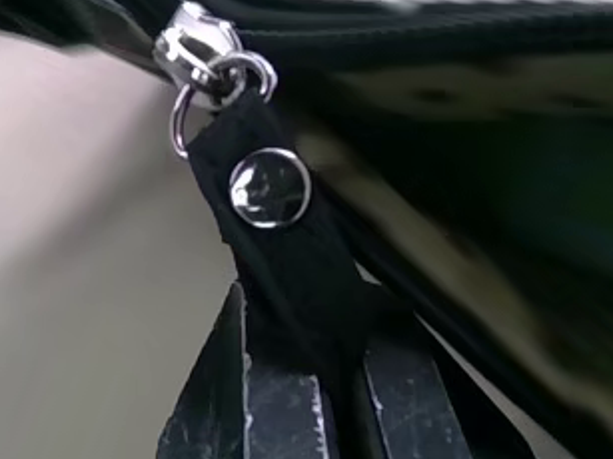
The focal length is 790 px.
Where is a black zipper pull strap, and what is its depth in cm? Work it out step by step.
Position in the image: (284, 226)
Edge pixels: (225, 110), (345, 376)
Size in pixels = sqrt((345 - 225)^2 + (376 - 110)^2) = 292 px
Physical size ≈ 3.0 cm
Distance = focal length * physical size / size in pixels = 790 * 3.0 / 292 = 8.1 cm
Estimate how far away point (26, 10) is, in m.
0.121
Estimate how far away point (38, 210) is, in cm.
20.0
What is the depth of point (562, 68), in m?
0.070
